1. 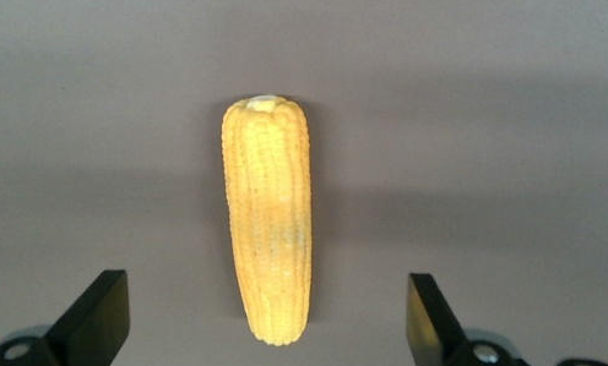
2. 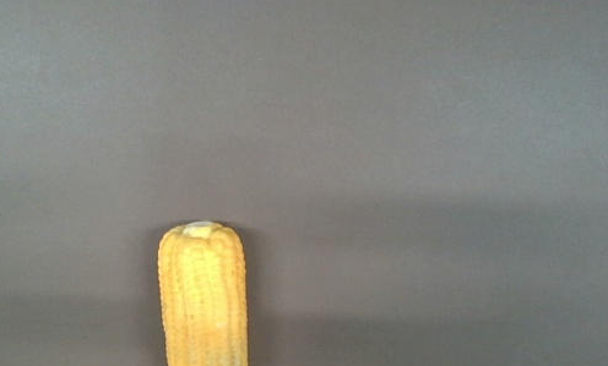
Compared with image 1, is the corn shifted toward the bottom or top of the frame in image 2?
bottom
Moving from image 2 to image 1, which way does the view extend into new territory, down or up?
down
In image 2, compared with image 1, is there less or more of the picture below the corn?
less
